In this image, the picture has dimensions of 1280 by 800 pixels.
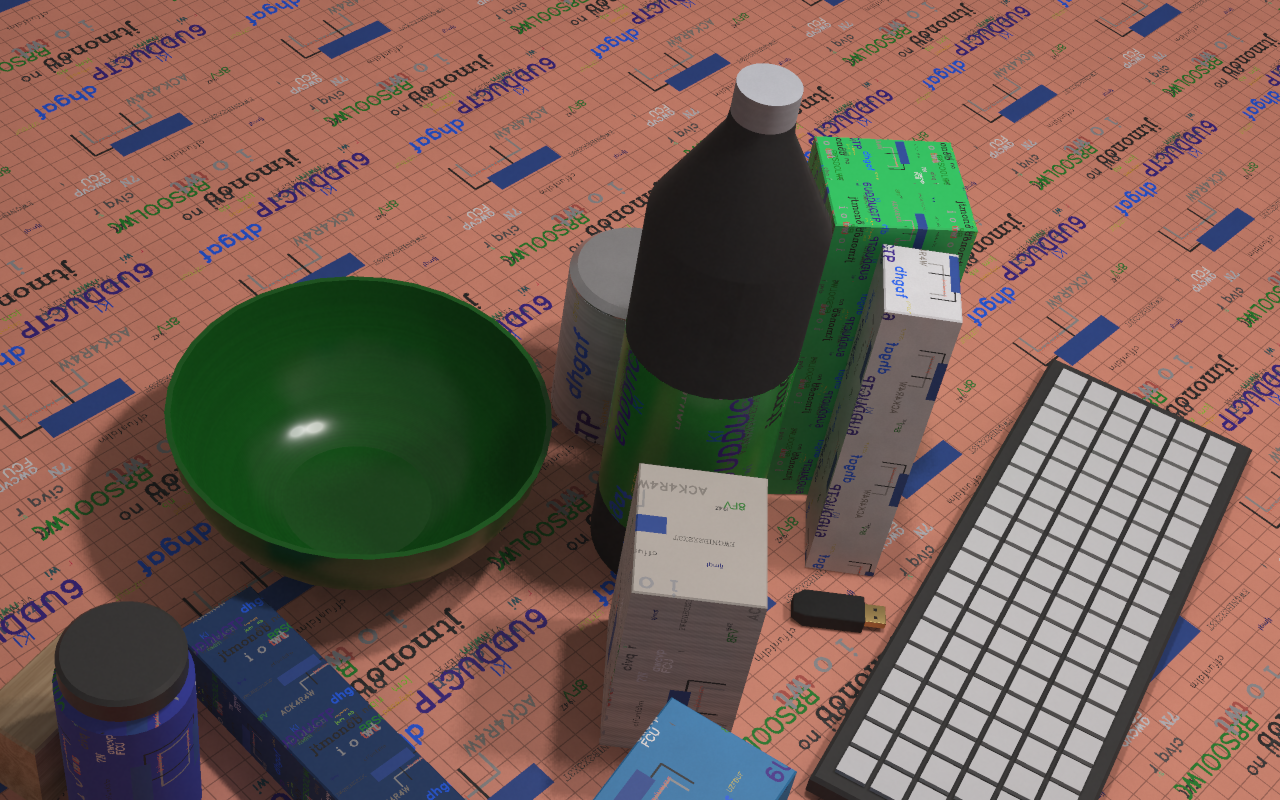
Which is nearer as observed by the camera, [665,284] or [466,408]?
[665,284]

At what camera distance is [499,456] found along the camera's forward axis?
3.492 feet

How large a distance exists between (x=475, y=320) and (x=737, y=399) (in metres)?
0.193

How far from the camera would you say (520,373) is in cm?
105.7

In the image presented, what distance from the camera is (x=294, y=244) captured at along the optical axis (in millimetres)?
1200

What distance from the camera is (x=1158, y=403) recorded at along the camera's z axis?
1.205m

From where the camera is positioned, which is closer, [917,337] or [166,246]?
[917,337]

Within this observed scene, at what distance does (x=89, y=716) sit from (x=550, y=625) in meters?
0.275

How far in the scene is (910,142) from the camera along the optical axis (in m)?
1.015

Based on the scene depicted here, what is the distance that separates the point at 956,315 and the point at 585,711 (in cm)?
27.4

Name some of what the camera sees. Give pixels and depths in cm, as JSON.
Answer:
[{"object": "bowl", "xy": [357, 429], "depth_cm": 109.4}, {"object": "box", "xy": [685, 599], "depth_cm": 89.2}]

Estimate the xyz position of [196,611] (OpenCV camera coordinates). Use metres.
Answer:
(-0.228, 0.109, 1.005)

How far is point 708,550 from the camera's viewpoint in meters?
0.912

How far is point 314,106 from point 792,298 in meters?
0.504

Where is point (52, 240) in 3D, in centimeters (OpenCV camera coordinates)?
(-35.3, -9.6, 117.5)

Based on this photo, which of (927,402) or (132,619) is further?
(927,402)

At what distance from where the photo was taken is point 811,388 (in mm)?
1049

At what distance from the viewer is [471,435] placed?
108.2cm
